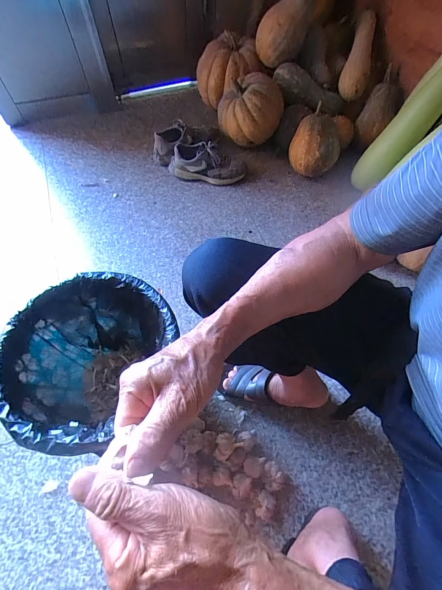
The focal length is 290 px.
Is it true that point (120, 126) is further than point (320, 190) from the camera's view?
Yes

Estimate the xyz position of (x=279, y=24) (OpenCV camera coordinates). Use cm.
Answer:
(18.8, -86.4, 93.8)

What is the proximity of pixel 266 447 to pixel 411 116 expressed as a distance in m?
0.920

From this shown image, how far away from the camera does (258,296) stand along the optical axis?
295mm

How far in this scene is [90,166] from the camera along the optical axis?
1.055 m

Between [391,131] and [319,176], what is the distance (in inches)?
9.45

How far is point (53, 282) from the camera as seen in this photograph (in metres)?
0.851

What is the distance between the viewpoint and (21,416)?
1.375ft

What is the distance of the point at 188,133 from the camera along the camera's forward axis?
1024mm

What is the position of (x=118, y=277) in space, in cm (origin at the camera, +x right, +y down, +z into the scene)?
(-17.9, -3.0, 51.3)

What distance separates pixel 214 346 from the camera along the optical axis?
257mm

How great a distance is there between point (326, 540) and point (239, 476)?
0.594ft

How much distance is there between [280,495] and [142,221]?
820 millimetres

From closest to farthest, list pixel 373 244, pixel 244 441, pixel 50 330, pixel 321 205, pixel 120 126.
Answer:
pixel 373 244 < pixel 50 330 < pixel 244 441 < pixel 321 205 < pixel 120 126

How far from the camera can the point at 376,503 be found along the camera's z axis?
23.62 inches

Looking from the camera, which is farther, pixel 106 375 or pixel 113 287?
pixel 106 375

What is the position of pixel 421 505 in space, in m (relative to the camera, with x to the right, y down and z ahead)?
(0.221, 0.233, 0.324)

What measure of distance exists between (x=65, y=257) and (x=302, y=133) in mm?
822

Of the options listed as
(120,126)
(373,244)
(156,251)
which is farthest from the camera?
(120,126)

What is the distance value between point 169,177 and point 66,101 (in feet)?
1.713

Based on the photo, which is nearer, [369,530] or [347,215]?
[347,215]

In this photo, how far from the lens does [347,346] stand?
51.8 centimetres

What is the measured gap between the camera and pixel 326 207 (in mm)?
976
